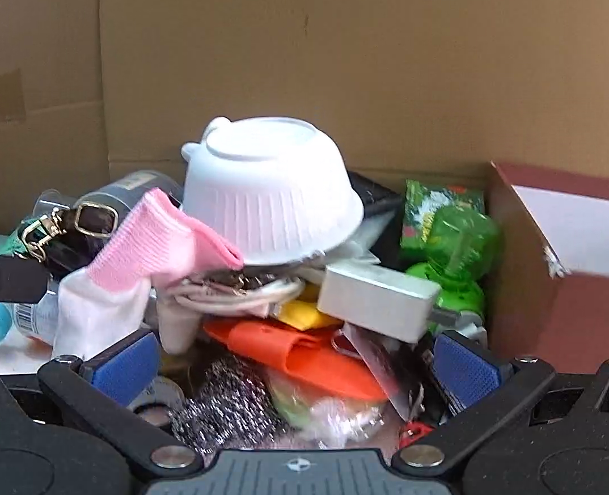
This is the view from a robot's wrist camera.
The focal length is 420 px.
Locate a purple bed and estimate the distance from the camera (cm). I don't see any purple bed in this image.
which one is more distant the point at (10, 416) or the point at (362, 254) The farther one is the point at (362, 254).
